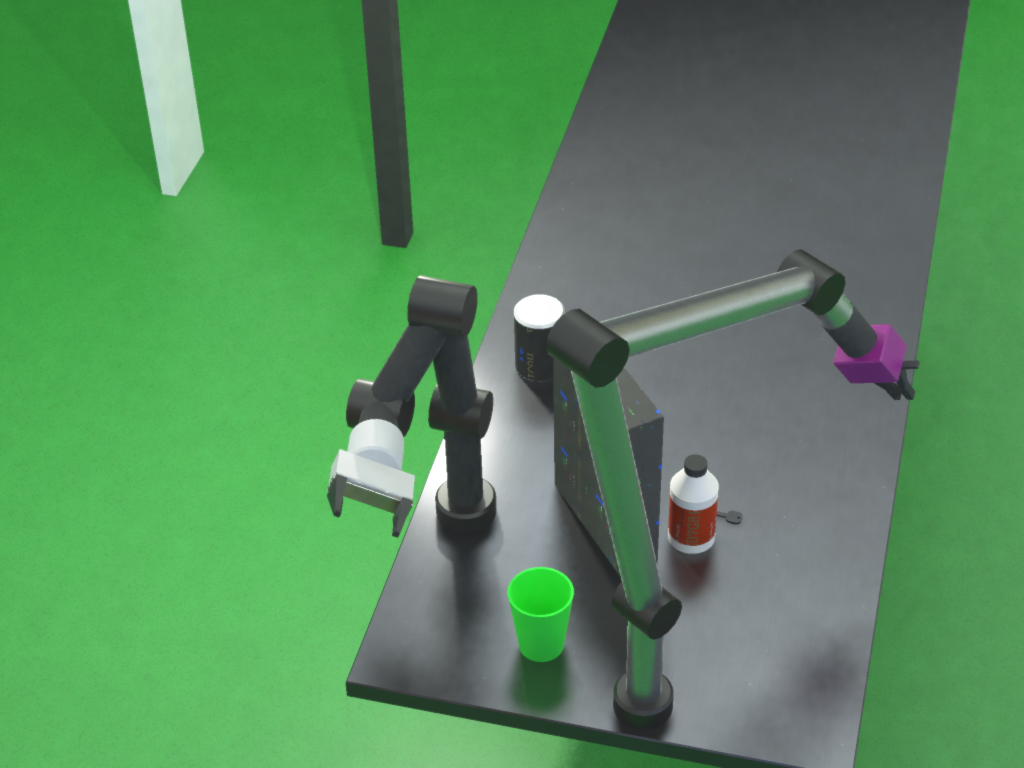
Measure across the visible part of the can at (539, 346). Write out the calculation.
True size ≈ 12.6 cm
Edges: (539, 295), (539, 381)
Apparent size = 381 - 295 = 86 px
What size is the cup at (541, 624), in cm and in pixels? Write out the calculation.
True size ≈ 11.8 cm
Edges: (541, 567), (541, 661)
Apparent size = 661 - 567 = 94 px
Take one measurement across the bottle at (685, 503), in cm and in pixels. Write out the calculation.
True size ≈ 6.1 cm
Edges: (669, 502), (716, 505)
Apparent size = √((716 - 669)² + (505 - 502)²) = 47 px
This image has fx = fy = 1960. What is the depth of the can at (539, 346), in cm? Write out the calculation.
Distance = focal length · true size / apparent size = 1960 · 12.6 / 86 = 287.2 cm
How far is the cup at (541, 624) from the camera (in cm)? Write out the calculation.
Distance = focal length · true size / apparent size = 1960 · 11.8 / 94 = 246.0 cm
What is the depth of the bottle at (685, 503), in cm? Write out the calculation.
Distance = focal length · true size / apparent size = 1960 · 6.1 / 47 = 254.4 cm
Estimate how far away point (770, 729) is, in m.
2.39
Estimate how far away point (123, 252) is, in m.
4.13
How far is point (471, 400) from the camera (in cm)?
249.3
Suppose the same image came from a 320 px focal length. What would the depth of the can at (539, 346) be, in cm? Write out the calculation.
Distance = focal length · true size / apparent size = 320 · 12.6 / 86 = 46.9 cm
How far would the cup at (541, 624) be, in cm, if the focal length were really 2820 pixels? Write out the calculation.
Distance = focal length · true size / apparent size = 2820 · 11.8 / 94 = 354.0 cm
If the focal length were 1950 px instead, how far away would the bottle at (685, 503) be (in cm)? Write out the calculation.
Distance = focal length · true size / apparent size = 1950 · 6.1 / 47 = 253.1 cm
